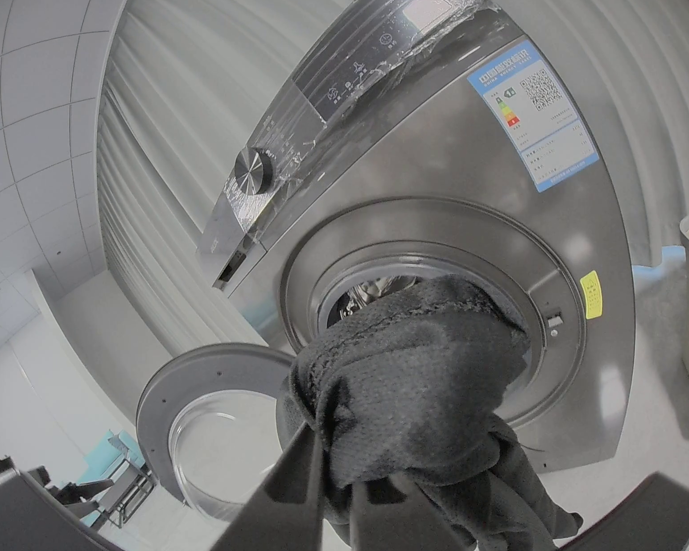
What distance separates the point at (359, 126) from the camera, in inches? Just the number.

7.7

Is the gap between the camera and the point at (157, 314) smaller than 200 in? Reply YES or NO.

YES

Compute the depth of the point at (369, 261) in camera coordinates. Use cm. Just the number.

27.4

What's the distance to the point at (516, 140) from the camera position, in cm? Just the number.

14.9

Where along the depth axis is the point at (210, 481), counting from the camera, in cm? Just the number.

31.8

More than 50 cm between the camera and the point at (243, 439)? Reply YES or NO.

NO

